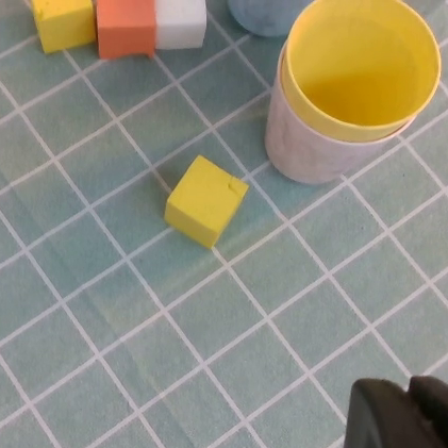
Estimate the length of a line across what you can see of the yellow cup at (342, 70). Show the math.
Actual span ≈ 7.6 cm
Endpoints: (282, 70), (440, 70)
Span in the image = 440 - 282 = 158 px
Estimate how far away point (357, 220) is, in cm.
41.1
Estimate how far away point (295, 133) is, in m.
0.348
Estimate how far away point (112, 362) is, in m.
0.383
